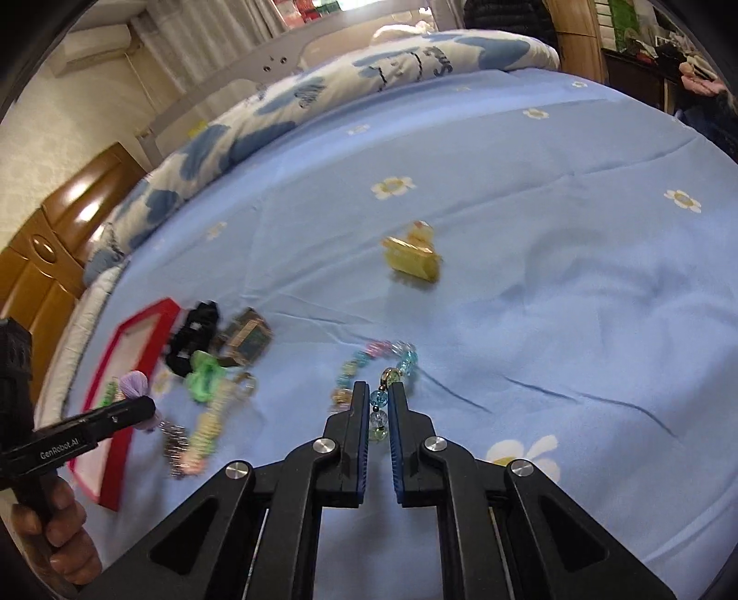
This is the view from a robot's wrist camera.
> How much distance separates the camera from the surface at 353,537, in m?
Maybe 0.107 m.
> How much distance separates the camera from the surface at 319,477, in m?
Maybe 0.068 m.
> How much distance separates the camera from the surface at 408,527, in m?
Maybe 0.102 m.
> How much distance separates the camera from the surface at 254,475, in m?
Maybe 0.065 m.
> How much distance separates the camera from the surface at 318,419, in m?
Maybe 0.159 m.
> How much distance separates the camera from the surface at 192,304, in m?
Maybe 0.314 m.
